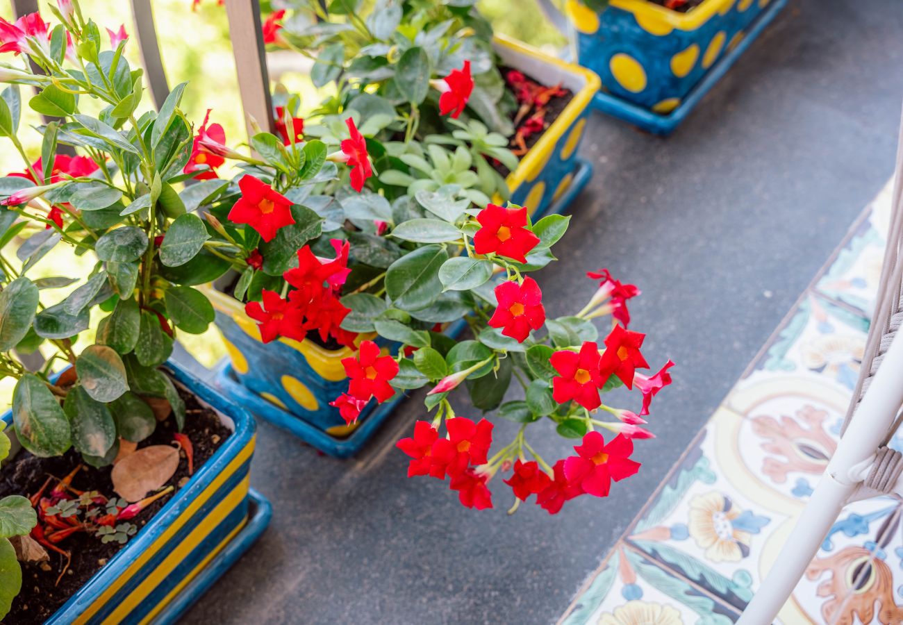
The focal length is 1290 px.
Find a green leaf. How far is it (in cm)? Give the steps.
Position in the image: (39, 418)
Opposite edges: (21, 376), (54, 455)
Apparent size = √((54 − 21)² + (455 − 376)²) = 86 px
Actual size ≈ 6.0 cm
Distance from the camera = focal length × actual size ÷ apparent size = 1290 × 6.0 ÷ 86 = 90.0 cm
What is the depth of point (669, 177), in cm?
133.9
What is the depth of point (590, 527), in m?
1.097
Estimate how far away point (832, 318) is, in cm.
120.7
